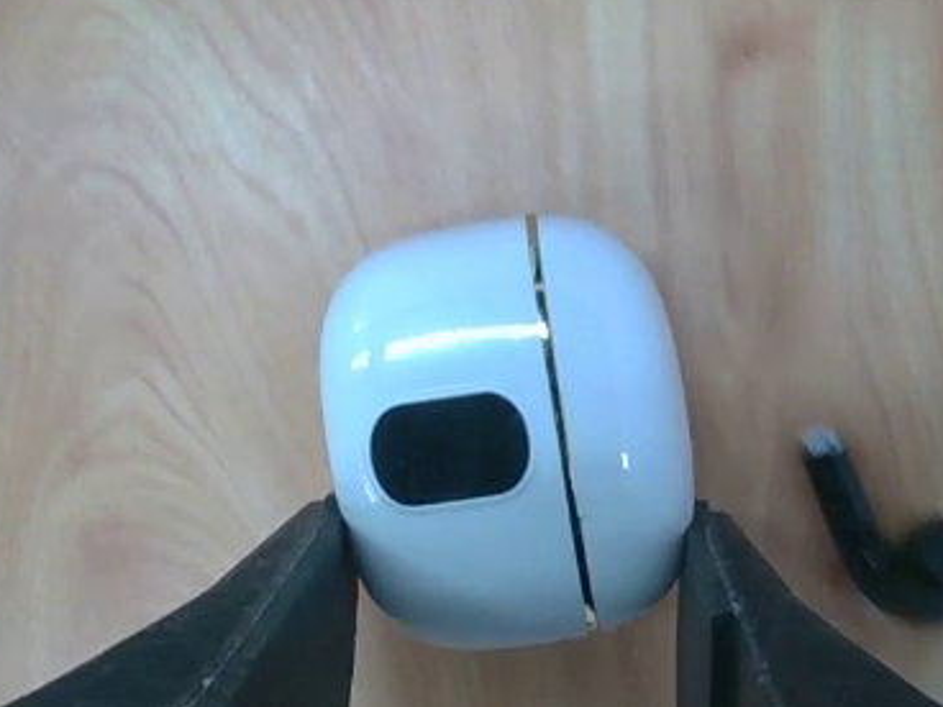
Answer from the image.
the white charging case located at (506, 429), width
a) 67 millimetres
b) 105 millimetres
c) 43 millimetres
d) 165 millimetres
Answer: c
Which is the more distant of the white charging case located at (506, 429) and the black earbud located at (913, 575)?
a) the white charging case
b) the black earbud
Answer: b
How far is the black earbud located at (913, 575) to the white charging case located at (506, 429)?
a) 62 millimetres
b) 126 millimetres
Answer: a
